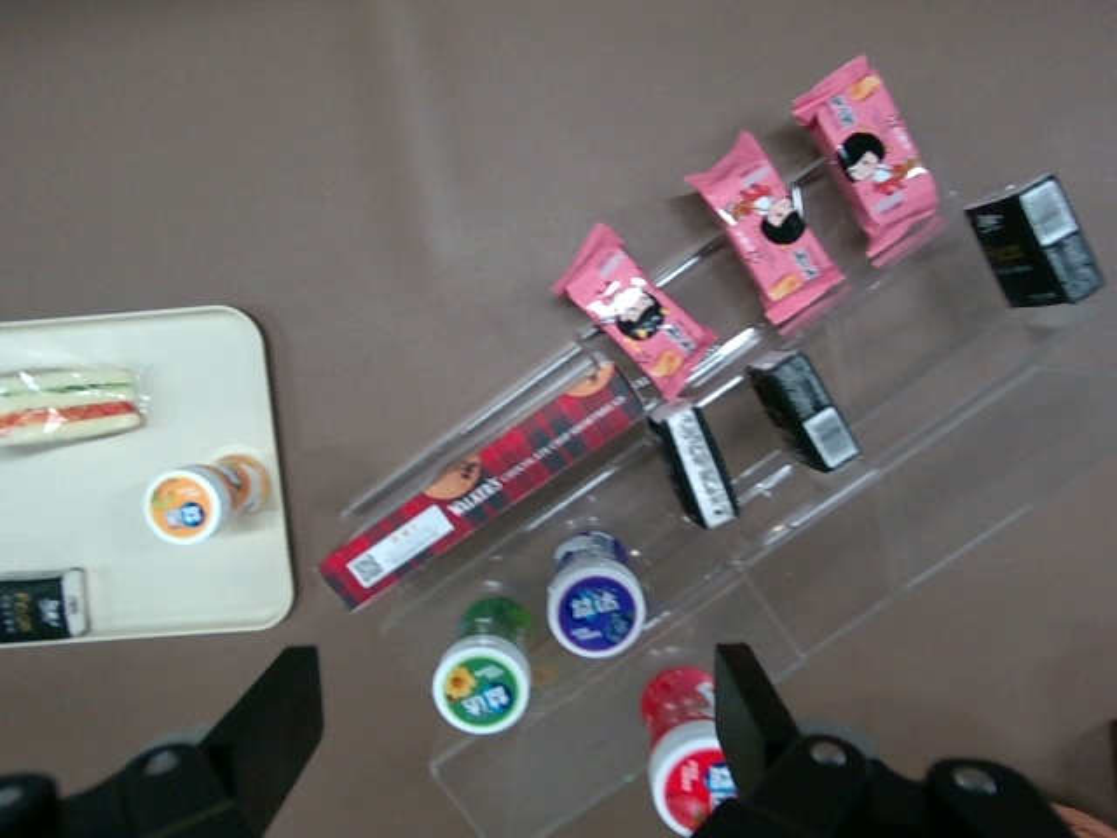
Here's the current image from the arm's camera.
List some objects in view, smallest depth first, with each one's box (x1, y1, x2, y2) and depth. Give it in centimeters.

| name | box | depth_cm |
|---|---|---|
| black small box | [965, 175, 1105, 307] | 38.2 |
| white bottle green lid | [431, 634, 531, 735] | 38.3 |
| black small box | [747, 351, 860, 471] | 38.9 |
| black small box | [649, 402, 740, 529] | 39.7 |
| red plaid cookie box | [319, 363, 644, 609] | 43.1 |
| pink snack packet | [794, 56, 937, 264] | 44.6 |
| pink snack packet | [684, 133, 843, 325] | 45.8 |
| pink snack packet | [553, 223, 716, 398] | 46.0 |
| white bottle orange label | [145, 454, 271, 545] | 46.5 |
| wrapped sandwich | [0, 367, 143, 445] | 51.8 |
| clear acrylic display rack | [349, 164, 1117, 838] | 53.4 |
| white plastic tray | [0, 306, 293, 641] | 53.7 |
| black small box | [0, 569, 89, 644] | 54.3 |

